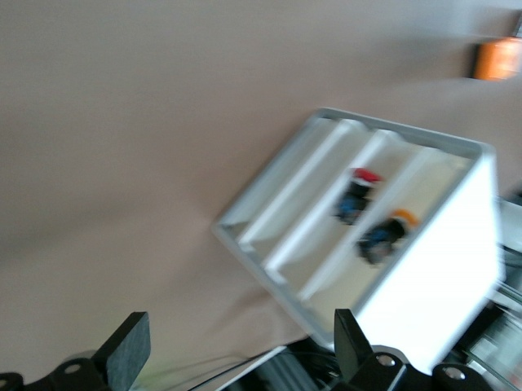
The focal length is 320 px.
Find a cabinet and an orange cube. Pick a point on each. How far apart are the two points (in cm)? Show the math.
Cabinet: pixel (424, 277), depth ≈ 38.4 cm
Orange cube: pixel (497, 59), depth ≈ 70.7 cm
Gap in the image plane ≈ 52.8 cm
Depth gap = 70.7 − 38.4 = 32.3 cm
Total distance = √(gap in the image plane² + depth gap²) = √(52.8² + 32.3²) = 61.9 cm
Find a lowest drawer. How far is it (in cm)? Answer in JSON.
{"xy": [285, 183], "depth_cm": 47.0}
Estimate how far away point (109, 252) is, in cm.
46.2
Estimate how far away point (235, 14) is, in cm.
42.1
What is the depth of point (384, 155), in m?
0.454
